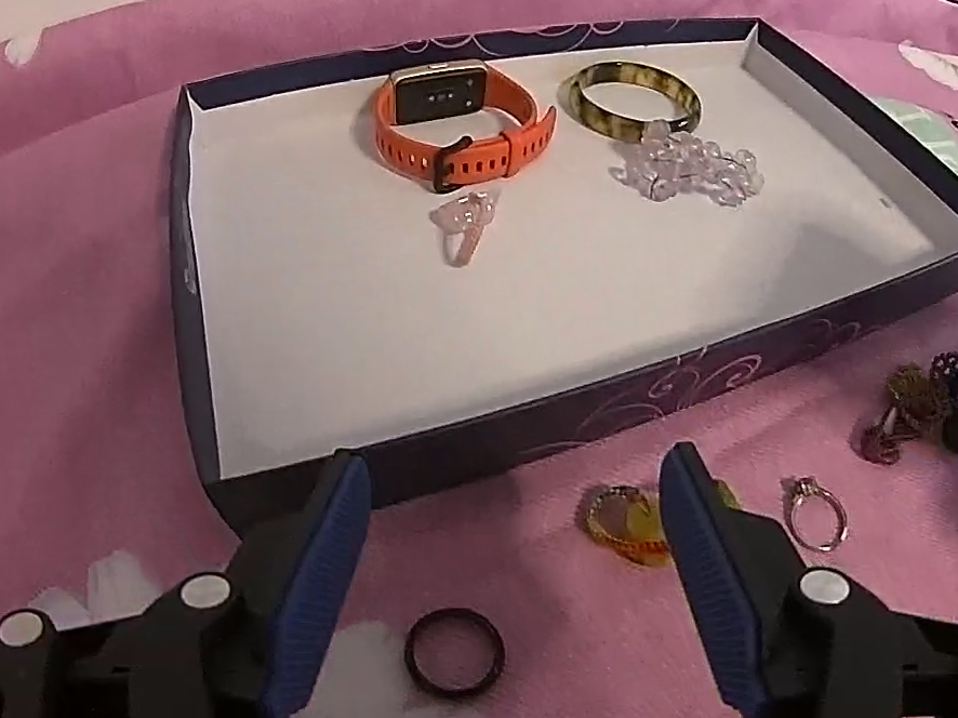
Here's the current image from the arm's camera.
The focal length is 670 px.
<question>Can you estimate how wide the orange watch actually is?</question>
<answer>around 7.2 centimetres</answer>
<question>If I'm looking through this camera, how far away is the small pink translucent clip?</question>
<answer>around 23.1 centimetres</answer>
